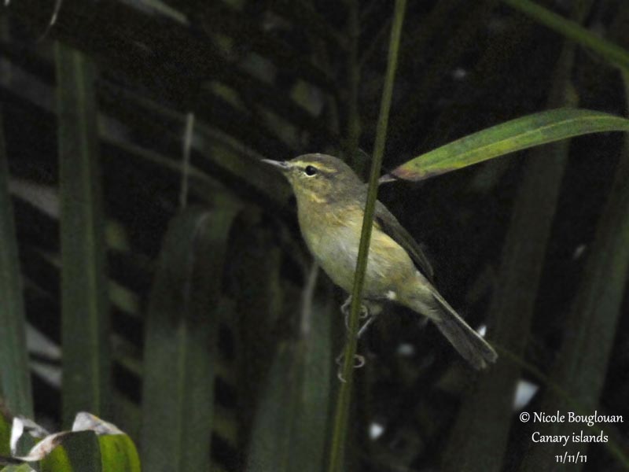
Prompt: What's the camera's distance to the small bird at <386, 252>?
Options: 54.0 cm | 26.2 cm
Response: 54.0 cm

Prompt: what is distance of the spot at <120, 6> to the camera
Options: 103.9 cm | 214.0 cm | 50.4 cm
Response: 50.4 cm

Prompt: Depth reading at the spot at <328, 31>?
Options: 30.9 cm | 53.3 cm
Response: 53.3 cm

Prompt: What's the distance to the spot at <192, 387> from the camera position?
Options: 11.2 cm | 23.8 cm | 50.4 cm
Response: 50.4 cm

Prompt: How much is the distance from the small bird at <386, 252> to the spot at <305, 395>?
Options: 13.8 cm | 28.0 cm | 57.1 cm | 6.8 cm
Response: 6.8 cm

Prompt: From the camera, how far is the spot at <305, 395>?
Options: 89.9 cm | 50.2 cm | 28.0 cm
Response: 50.2 cm

